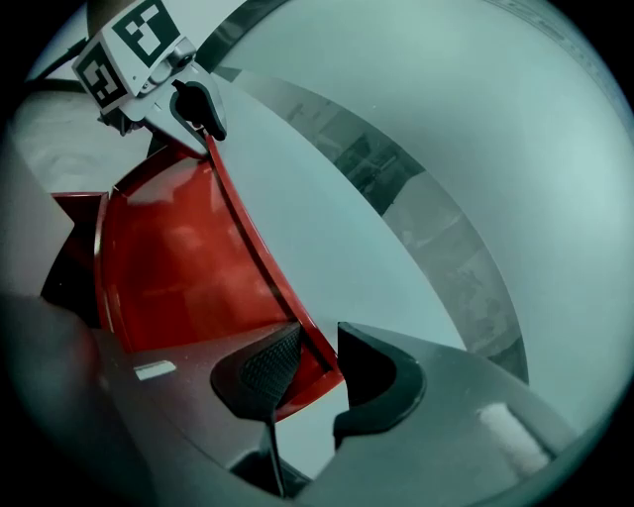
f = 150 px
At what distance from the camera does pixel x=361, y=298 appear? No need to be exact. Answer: 10 cm
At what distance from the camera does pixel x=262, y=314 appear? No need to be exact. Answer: 11 cm
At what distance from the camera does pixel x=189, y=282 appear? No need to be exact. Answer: 11 cm
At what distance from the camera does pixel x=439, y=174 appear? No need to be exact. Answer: 8 cm
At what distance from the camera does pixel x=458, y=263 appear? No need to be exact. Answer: 8 cm
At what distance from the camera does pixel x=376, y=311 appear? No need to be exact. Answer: 10 cm
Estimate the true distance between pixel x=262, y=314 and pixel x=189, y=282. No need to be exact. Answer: 8 cm
